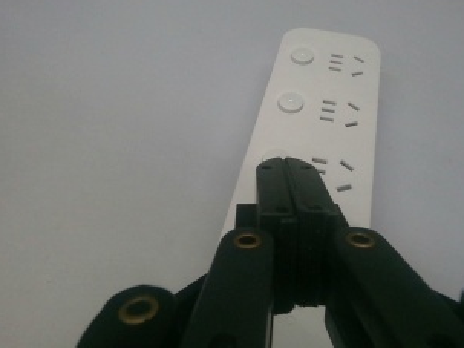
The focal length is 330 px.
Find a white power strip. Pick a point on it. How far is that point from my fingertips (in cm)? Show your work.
Where the fingertips would meet: at (272, 183), depth: about 11.2 cm
White power strip: at (317, 117), depth: about 20.3 cm
Forward = object depth - fingertip depth = 20.3 - 11.2 = 9.1 cm
Right of the fingertips: about 3.5 cm
Down from the fingertips: about -3.5 cm
Distance = sqrt(forward^2 + right^2 + down^2) = sqrt(9.1^2 + 3.5^2 + (-3.5)^2) = 10.4 cm
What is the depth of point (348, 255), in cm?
6.6
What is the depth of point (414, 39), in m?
0.286
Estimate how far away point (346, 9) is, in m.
0.306
